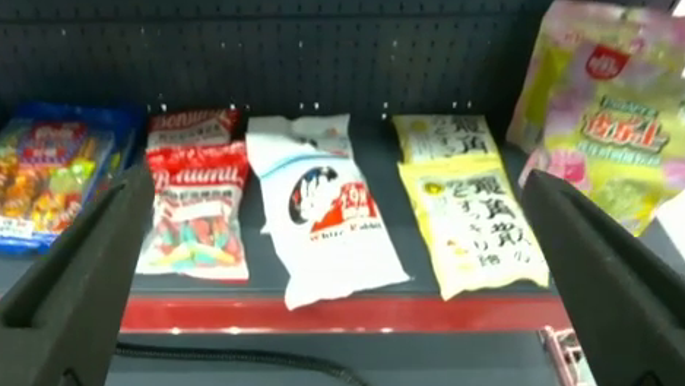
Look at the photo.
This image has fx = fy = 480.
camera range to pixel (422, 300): 50 cm
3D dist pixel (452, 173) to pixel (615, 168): 17 cm
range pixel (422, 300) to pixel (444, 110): 29 cm
